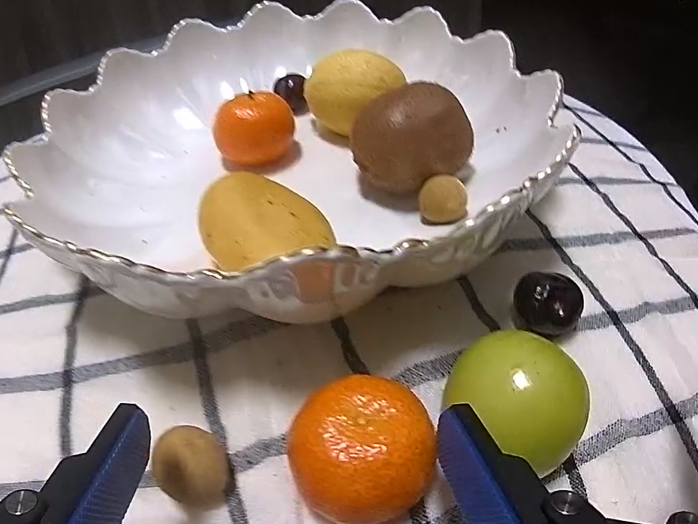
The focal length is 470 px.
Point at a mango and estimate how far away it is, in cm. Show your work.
Position in the image: (265, 221)
Edges: (198, 232), (309, 202)
Span in the image = √((309 − 198)² + (232 − 202)²) = 115 px
Physical span ≈ 4.6 cm
Depth = focal length × physical span ÷ span in the image = 470 × 4.6 ÷ 115 = 18.8 cm
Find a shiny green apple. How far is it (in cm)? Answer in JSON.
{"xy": [522, 410], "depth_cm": 11.5}
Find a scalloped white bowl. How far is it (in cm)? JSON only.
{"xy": [88, 198], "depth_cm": 23.3}
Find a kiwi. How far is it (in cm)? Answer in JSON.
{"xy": [410, 136], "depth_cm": 20.3}
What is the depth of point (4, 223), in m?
0.28
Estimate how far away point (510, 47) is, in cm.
22.6
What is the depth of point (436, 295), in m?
0.20
